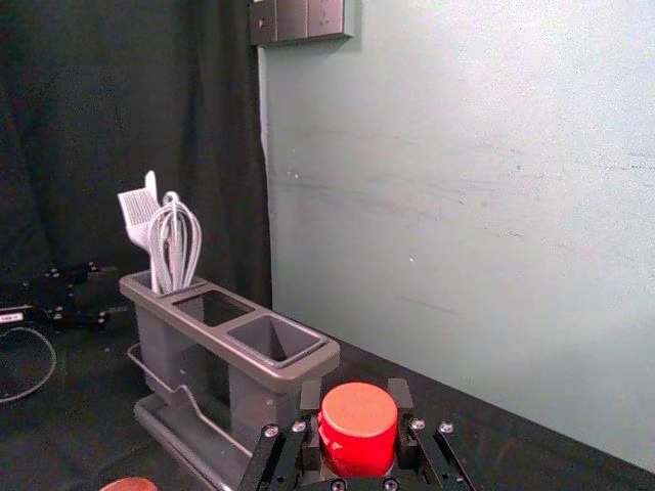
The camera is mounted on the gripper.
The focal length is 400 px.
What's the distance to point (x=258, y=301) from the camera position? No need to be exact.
Maybe 1.11 m.
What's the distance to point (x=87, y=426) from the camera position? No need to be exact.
Maybe 0.42 m.
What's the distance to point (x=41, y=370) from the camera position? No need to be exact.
Maybe 0.51 m.
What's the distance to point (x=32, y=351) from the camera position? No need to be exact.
Maybe 0.54 m.
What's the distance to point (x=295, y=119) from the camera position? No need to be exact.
Maybe 0.95 m.
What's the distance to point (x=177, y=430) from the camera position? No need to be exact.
Maybe 0.41 m.
